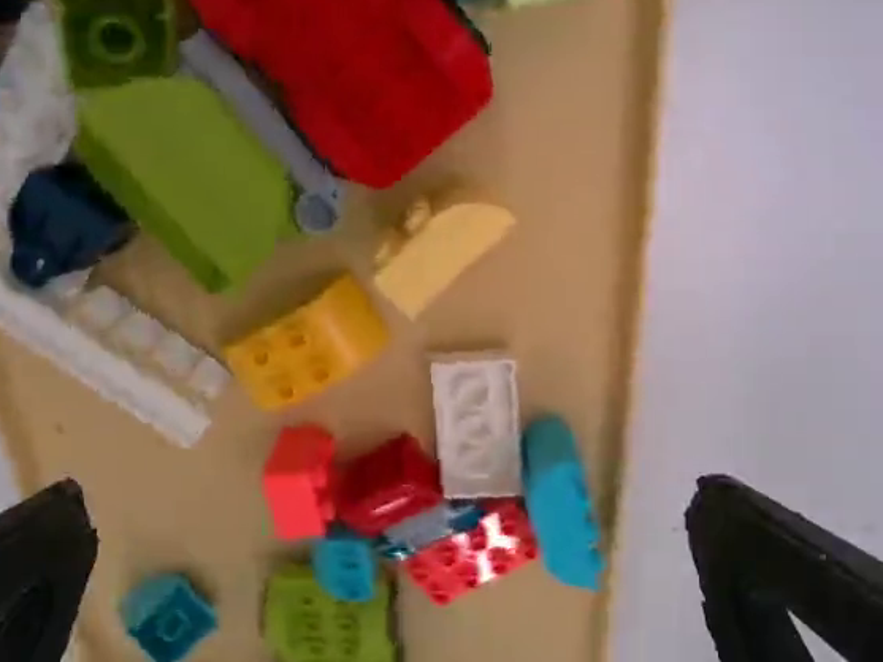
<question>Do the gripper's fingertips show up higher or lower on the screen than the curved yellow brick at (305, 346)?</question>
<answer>lower</answer>
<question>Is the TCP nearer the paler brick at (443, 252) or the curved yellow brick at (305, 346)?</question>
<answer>paler brick</answer>
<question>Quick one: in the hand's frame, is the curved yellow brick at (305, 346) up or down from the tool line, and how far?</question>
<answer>down 1.9 inches</answer>
